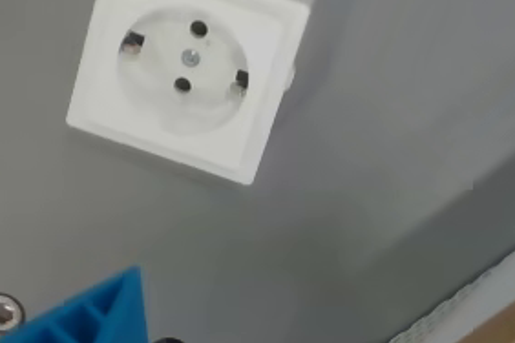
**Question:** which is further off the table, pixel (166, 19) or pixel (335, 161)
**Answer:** Of pixel (166, 19) and pixel (335, 161), pixel (166, 19) is higher.

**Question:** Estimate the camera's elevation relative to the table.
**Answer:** The camera is 15.0 inches above the table.

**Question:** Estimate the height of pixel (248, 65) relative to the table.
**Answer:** Relative to the table, the height of pixel (248, 65) is 1.9 inches.

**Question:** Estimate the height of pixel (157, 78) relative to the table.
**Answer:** Relative to the table, the height of pixel (157, 78) is 1.4 inches.

